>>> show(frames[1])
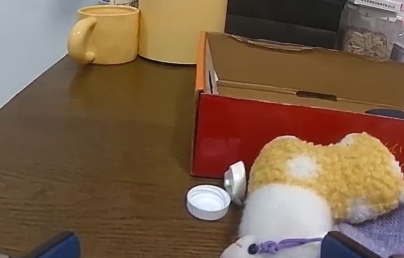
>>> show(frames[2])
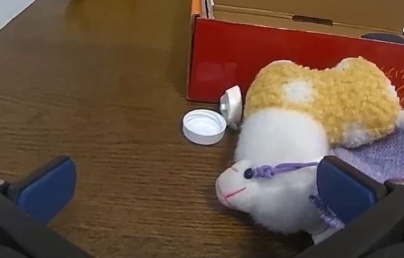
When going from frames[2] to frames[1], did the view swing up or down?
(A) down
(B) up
B

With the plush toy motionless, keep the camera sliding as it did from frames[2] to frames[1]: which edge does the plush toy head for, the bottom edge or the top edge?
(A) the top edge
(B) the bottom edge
B

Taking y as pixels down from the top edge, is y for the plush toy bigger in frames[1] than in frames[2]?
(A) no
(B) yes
B

